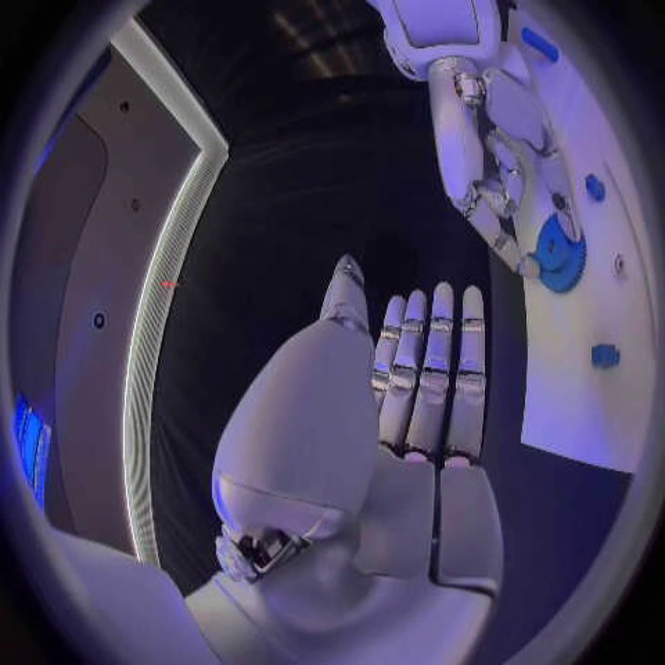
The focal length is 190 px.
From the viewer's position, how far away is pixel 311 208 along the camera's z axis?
80.6 centimetres

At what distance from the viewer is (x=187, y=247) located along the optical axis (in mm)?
1134

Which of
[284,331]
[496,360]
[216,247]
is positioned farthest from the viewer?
[216,247]

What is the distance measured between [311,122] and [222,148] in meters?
0.903

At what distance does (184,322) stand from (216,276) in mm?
327

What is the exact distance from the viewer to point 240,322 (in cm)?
77.7

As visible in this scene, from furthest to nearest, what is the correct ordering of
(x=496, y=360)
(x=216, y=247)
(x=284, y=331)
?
(x=216, y=247)
(x=284, y=331)
(x=496, y=360)

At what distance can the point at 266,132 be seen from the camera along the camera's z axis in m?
1.167

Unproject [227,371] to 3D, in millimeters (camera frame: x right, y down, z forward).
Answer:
(-479, 143, 741)

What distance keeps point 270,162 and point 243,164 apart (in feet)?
1.205

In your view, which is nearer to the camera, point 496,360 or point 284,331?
point 496,360

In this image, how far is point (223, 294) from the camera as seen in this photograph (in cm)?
85.3

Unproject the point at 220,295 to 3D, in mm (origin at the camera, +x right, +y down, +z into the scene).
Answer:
(-597, -150, 859)

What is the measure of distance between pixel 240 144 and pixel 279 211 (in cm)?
111.3

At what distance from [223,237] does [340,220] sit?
749 millimetres

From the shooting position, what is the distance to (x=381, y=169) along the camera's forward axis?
2.402 ft

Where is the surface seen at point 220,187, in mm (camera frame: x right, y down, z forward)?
(-931, -936, 1178)

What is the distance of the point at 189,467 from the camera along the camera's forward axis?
70.2 centimetres

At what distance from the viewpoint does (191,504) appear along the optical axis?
2.137 ft

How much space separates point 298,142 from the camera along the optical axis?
0.996 meters

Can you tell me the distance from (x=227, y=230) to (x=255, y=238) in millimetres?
294

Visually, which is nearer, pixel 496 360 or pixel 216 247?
pixel 496 360

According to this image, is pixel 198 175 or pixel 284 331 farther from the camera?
pixel 198 175
